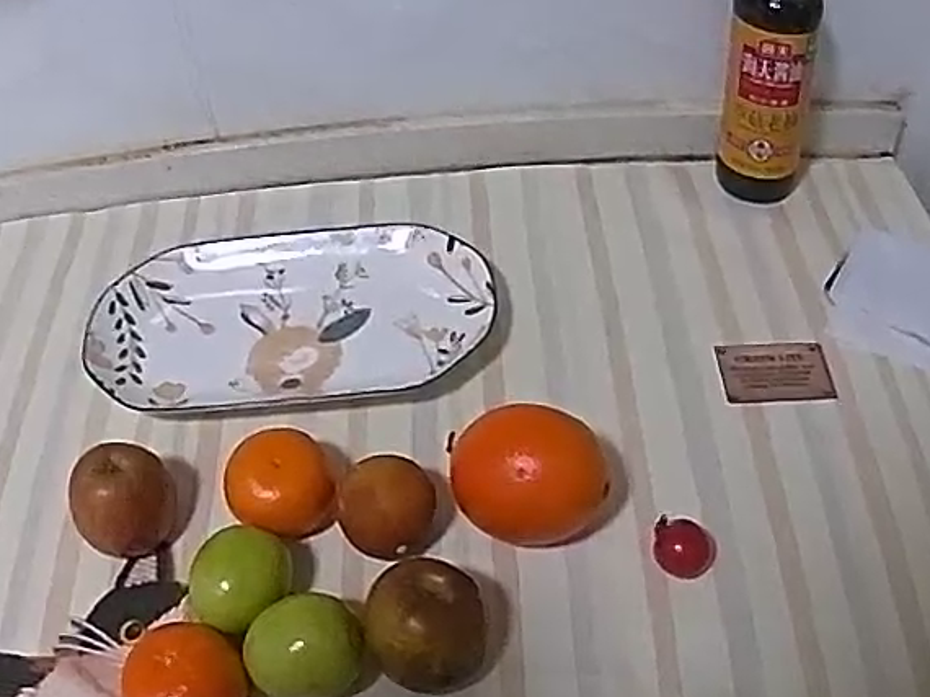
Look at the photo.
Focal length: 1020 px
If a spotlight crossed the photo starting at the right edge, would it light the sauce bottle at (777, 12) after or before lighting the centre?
Before.
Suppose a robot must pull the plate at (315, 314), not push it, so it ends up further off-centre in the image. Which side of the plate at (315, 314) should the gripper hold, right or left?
Left.
